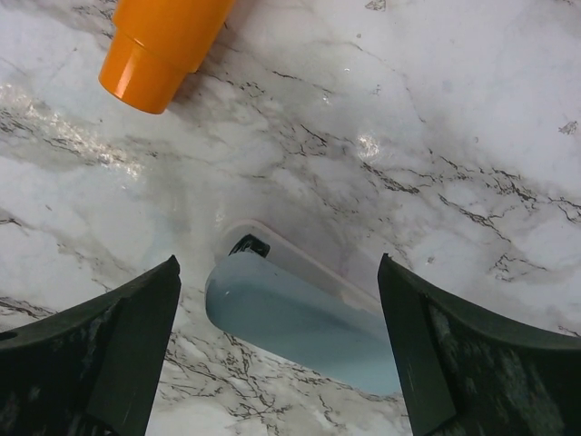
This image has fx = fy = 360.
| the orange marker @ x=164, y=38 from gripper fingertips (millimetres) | 92 |
